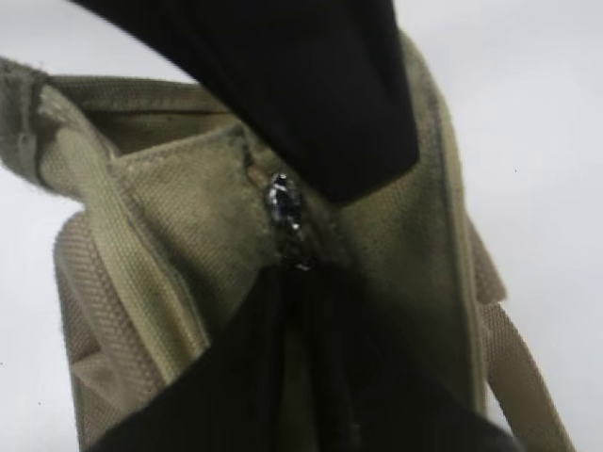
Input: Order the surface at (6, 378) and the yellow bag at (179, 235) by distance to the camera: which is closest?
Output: The closer one is the yellow bag at (179, 235).
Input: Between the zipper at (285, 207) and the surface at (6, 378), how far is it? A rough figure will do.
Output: It comes to 19 cm.
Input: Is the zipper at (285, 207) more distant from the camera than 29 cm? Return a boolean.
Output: False
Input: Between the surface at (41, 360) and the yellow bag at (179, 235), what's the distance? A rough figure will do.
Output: 16 cm
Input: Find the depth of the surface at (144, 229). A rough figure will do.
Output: Roughly 11 cm from the viewpoint.
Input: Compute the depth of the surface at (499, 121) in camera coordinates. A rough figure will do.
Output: It's roughly 27 cm from the lens.
